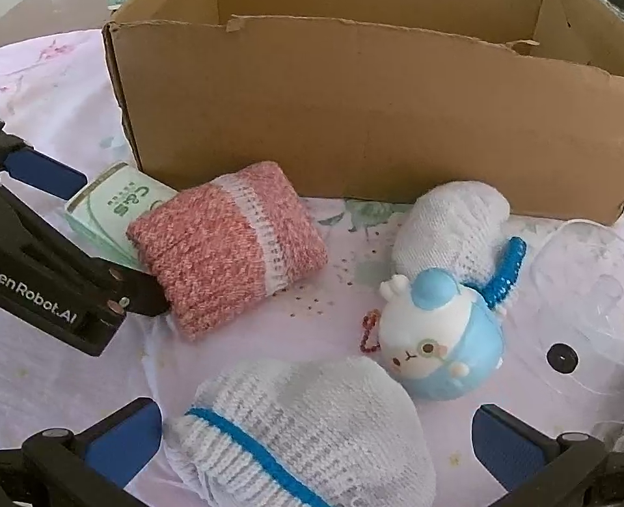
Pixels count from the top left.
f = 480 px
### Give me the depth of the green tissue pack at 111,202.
I'd say 0.24 meters.

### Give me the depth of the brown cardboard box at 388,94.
I'd say 0.21 meters.

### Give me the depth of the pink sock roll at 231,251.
I'd say 0.19 meters.

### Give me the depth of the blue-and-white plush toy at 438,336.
I'd say 0.16 meters.

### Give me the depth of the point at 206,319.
I'd say 0.20 meters.

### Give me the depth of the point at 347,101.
I'd say 0.21 meters.

